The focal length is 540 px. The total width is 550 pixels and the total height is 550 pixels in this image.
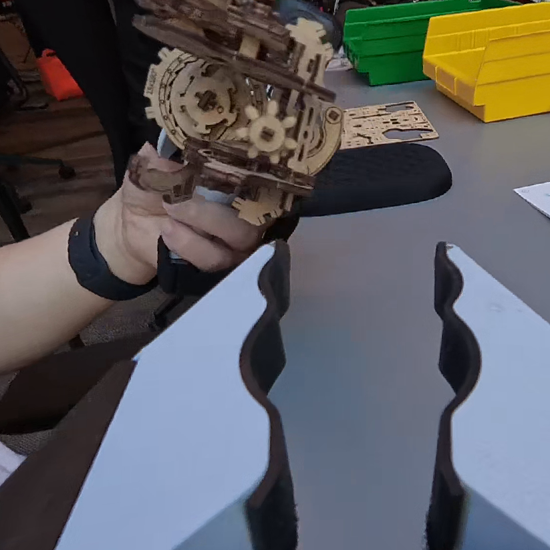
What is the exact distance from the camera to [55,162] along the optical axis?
3.061 meters

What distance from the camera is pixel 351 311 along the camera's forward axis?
38.0cm

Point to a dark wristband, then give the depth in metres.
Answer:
(96, 262), 0.375 metres

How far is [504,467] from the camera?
0.068 metres

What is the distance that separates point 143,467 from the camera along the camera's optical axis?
7.7 cm

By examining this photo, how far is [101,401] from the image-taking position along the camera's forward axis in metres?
0.090

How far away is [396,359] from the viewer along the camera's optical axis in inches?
12.93

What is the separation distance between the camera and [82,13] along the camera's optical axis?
1.364 metres

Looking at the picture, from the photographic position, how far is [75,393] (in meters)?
0.530

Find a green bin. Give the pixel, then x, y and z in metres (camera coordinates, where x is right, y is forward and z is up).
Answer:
(394, 36), at (0.209, 0.878, 0.391)

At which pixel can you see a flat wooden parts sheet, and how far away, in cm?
(387, 123), 71.1 cm
